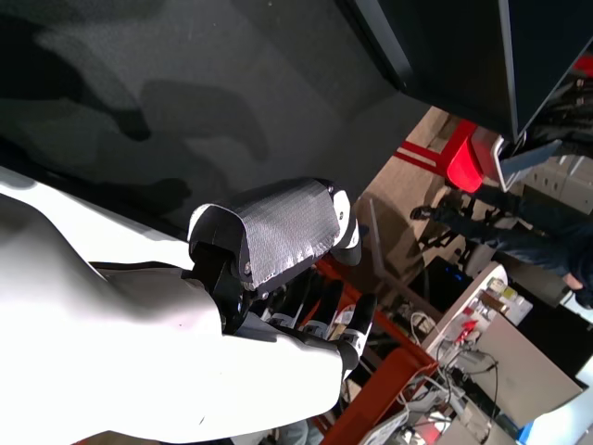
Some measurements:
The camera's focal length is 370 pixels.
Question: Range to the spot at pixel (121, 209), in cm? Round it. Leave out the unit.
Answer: 22

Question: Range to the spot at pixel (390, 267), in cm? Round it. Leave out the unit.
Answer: 249

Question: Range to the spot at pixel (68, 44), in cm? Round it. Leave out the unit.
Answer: 16

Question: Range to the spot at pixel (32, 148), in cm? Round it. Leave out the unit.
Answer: 17

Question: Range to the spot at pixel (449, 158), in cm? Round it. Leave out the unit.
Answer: 110

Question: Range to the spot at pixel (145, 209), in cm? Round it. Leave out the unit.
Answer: 23

